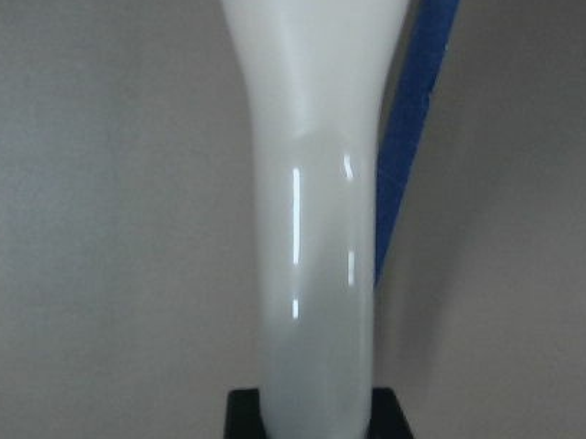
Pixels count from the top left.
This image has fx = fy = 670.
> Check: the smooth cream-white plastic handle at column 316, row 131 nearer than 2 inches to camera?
no
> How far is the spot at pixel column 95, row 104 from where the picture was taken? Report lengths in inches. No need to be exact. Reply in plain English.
The camera sees the spot at pixel column 95, row 104 at a depth of 7 inches.
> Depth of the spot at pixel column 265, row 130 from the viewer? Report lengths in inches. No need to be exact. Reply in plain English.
The spot at pixel column 265, row 130 appears at a camera distance of 5 inches.
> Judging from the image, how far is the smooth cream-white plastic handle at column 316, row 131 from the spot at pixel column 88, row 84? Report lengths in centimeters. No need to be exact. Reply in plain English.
distance from the smooth cream-white plastic handle at column 316, row 131 to the spot at pixel column 88, row 84 is roughly 7 centimeters
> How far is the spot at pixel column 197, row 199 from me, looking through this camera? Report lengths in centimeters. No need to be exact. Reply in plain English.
The spot at pixel column 197, row 199 sits 19 centimeters from the camera.
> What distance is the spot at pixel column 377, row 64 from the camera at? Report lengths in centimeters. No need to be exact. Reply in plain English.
From the viewpoint of this photo, the spot at pixel column 377, row 64 is 13 centimeters away.
